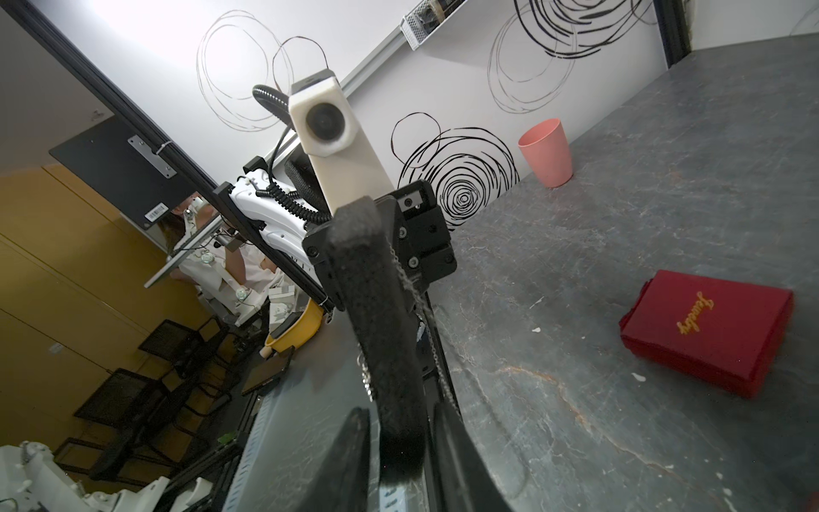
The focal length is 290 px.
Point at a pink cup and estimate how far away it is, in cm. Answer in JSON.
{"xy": [544, 144], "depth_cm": 51.0}
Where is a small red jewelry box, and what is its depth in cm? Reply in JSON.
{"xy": [706, 326], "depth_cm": 24.2}
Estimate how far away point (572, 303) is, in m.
0.377
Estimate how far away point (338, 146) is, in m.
0.173
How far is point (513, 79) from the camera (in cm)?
65.0
